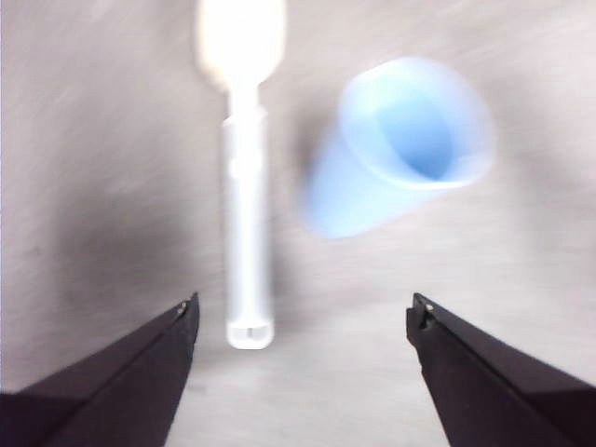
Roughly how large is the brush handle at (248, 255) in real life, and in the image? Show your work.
Actual size ≈ 18.1 cm
Edges: (246, 108), (250, 348)
Apparent size = √((250 − 246)² + (348 − 108)²) = 240 px
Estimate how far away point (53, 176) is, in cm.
26.8
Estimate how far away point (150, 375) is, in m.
0.098
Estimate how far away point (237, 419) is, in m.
0.251
